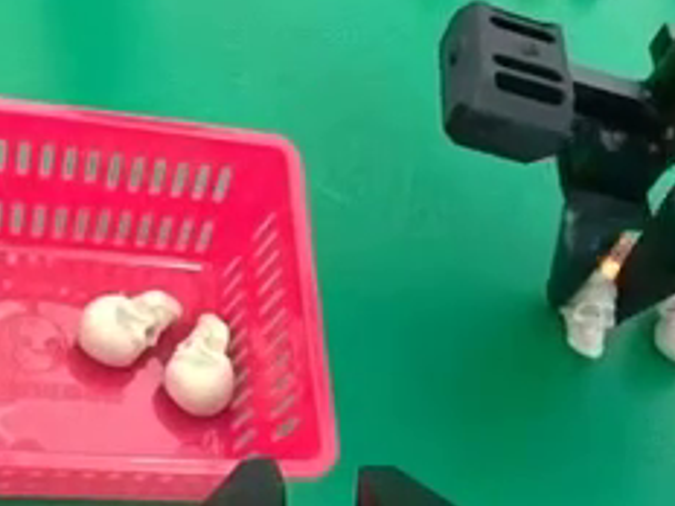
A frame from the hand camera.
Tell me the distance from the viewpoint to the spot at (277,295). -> 28.4 centimeters
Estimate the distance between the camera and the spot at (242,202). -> 30.9 centimeters
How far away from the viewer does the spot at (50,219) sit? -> 30.0 centimeters
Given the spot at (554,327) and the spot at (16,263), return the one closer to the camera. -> the spot at (16,263)
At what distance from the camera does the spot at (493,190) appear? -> 41.1 centimeters
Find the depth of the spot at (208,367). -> 28.6 centimeters
